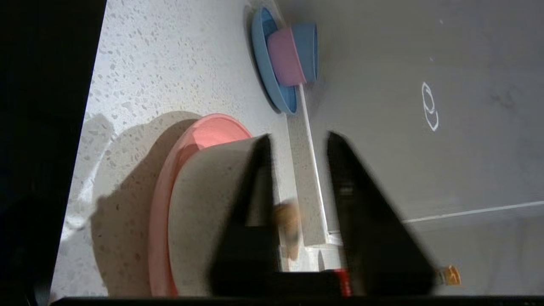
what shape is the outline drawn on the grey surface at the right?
an oval

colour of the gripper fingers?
black

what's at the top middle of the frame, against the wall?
It's a small stack of dishes on a plate.

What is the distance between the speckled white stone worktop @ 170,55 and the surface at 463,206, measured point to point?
47.4 centimetres.

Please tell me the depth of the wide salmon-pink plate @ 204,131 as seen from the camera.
19.4 centimetres.

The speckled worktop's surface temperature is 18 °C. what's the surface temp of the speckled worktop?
18 °C

